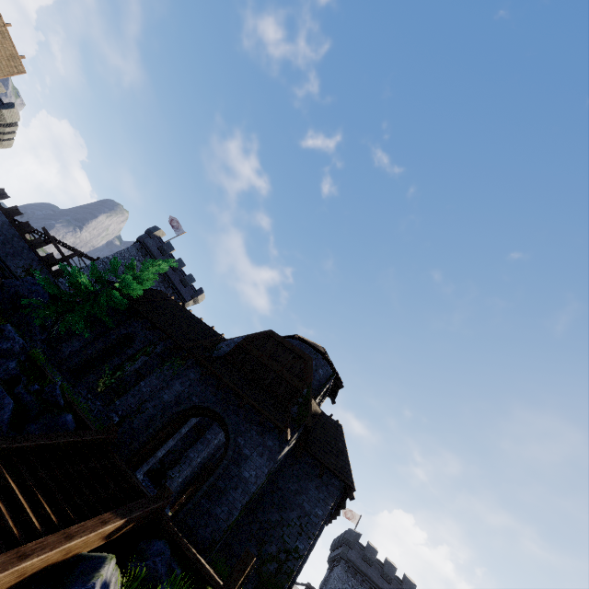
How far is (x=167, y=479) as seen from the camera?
1841cm

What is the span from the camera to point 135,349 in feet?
62.0

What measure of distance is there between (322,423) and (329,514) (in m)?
4.46

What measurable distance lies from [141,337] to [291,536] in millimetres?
14342

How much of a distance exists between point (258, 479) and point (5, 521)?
7.82 meters

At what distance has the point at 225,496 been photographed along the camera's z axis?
36.8 feet

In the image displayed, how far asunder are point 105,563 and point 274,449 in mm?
7145

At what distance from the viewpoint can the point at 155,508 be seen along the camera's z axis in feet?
28.0

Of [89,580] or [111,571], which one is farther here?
[111,571]

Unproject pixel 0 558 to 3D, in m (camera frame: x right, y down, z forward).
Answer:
(-5.07, 4.55, 5.08)

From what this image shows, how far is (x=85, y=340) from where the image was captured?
739 inches

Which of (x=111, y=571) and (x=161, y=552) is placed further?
(x=161, y=552)

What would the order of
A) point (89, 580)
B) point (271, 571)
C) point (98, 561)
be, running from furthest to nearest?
point (271, 571)
point (98, 561)
point (89, 580)

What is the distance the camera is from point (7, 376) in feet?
31.4

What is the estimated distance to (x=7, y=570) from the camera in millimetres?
5000

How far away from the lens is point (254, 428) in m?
13.1

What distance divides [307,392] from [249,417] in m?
3.01

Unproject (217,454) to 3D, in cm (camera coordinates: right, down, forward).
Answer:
(-582, 1209, 2230)

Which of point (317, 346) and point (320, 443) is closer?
point (320, 443)

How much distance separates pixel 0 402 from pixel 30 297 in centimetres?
1061

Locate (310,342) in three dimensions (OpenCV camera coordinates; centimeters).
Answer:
(117, 350, 2134)

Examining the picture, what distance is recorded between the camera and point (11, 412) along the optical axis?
26.9ft

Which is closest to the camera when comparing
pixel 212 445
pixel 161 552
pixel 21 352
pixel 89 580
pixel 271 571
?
pixel 89 580
